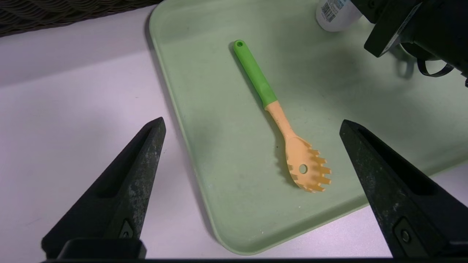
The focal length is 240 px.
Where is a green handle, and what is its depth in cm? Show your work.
Position in the image: (252, 69)
Edge pixels: (237, 40), (270, 103)
Apparent size = √((270 − 237)² + (103 − 40)²) = 71 px
True size ≈ 7.5 cm
Distance = focal length × true size / apparent size = 240 × 7.5 / 71 = 25.4 cm
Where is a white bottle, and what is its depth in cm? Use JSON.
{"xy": [337, 13], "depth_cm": 25.0}
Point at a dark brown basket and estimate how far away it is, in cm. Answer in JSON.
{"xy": [26, 15], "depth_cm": 19.8}
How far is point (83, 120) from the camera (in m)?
0.22
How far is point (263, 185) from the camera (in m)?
0.24
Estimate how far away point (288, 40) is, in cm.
26.5
